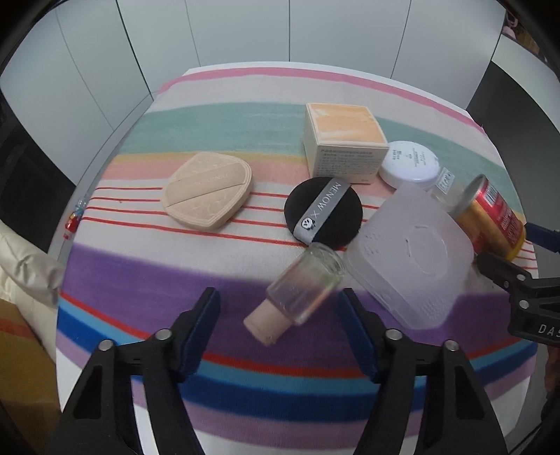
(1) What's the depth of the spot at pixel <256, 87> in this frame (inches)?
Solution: about 8.9in
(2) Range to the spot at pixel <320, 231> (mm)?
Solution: about 131mm
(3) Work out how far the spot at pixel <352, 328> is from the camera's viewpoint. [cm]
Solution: about 9.0cm
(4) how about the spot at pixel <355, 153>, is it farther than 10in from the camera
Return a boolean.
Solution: false
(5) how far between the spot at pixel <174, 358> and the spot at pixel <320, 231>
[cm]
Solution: about 10.5cm
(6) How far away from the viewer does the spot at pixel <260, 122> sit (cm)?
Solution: about 19.2cm
